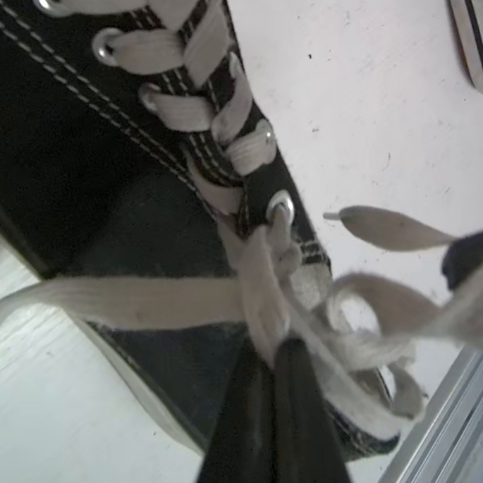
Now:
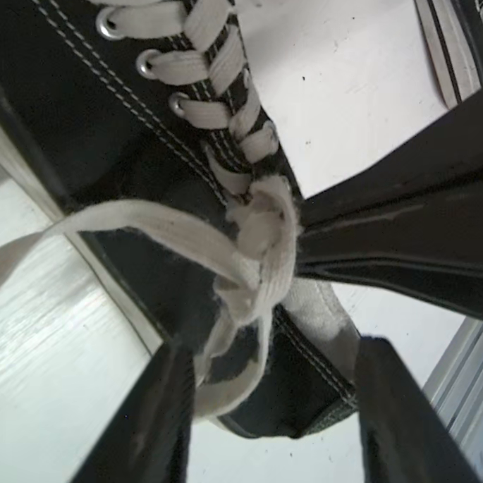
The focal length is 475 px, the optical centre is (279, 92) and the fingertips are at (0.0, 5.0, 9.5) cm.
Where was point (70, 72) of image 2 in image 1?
[1, 60]
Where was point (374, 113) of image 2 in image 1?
[391, 93]
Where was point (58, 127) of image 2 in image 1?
out of view
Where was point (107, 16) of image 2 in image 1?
out of view
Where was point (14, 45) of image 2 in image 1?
out of view
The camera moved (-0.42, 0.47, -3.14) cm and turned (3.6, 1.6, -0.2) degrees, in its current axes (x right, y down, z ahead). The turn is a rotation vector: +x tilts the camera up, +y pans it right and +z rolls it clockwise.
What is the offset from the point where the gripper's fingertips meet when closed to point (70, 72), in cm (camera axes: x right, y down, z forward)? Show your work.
Same point in image 1: (1, 60)
Lens distortion: small
Without the rotation = (1, 60) rotated by (-3.6, -1.6, 0.2) degrees = (-16, 89)
Disparity in x = -16 - 70 = -86 px
Pixels from centre = -16 - 279 = -295 px
Depth = (focal length * move right - pixels from centre * move ahead) / disparity = (475 * (-0.42) - (-295) * (-3.14)) / (-86) = (-199.5 - 926.3) / (-86) = -1125.8 / (-86) = 13.1 cm
Right of the camera = (x - centre x) * depth / focal length = (70 - 279) * 13.1 / 475 = -5.8 cm
Down from the camera = (y - centre y) * depth / focal length = (72 - 92) * 13.1 / 475 = -0.6 cm
Offset = (right, down, depth) - fingertips = (-5.8, -0.6, 13.1) - (0.0, 5.0, 9.5) = (-5.8, -5.6, 3.6) cm
Between the fingers? no
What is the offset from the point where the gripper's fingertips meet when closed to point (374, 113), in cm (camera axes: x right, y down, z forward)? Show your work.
Same point in image 1: (391, 93)
Lens distortion: small, but non-square pixels can throw off triangulation
Estimated depth ≈ 26.6 cm
Right of the camera = (x - centre x) * depth / focal length = (374 - 279) * 26.6 / 475 = 5.3 cm
Down from the camera = (y - centre y) * depth / focal length = (113 - 92) * 26.6 / 475 = 1.2 cm
Offset = (right, down, depth) - fingertips = (5.3, 1.2, 26.6) - (0.0, 5.0, 9.5) = (5.3, -3.8, 17.1) cm
Between the fingers? no
